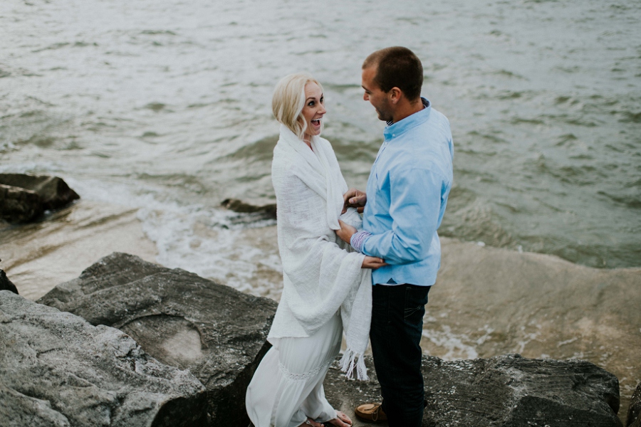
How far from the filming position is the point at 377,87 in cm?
243

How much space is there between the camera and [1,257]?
18.8 feet

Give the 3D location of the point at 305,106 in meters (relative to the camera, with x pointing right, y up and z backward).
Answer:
(-0.07, 0.52, -2.60)

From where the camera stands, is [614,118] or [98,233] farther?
[614,118]

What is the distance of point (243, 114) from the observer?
11406mm

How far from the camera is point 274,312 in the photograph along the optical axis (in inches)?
144

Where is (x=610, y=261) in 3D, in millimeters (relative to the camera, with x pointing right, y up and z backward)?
(3635, -602, -6664)

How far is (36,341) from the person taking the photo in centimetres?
265

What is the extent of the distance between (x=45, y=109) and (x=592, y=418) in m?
11.1

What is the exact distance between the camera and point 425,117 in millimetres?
2486

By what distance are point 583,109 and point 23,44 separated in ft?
47.8

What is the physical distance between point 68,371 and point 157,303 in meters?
1.12

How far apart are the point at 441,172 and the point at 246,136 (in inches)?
329

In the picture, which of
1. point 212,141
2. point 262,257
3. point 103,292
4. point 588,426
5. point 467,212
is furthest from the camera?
point 212,141

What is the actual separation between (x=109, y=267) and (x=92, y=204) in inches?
133

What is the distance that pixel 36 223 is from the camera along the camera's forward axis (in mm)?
6555

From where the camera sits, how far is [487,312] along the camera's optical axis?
5.38 metres

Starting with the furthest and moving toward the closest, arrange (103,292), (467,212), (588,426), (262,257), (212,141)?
(212,141), (467,212), (262,257), (103,292), (588,426)

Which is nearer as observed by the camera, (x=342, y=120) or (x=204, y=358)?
(x=204, y=358)

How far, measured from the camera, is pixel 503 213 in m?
7.72

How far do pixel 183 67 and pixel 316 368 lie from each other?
42.0ft

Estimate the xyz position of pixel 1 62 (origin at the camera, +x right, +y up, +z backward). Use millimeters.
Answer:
(-7998, 3780, -13352)

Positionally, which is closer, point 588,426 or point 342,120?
point 588,426
